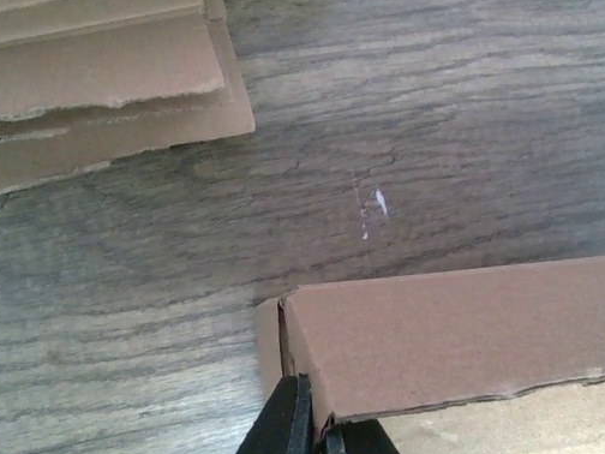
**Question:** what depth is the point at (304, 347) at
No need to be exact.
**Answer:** 10 cm

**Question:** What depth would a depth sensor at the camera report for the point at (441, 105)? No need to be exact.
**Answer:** 23 cm

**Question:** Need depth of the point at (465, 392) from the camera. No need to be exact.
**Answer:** 8 cm

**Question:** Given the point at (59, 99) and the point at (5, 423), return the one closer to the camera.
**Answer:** the point at (59, 99)

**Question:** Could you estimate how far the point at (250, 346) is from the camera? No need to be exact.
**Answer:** 20 cm

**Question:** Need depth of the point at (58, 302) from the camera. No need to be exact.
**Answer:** 20 cm

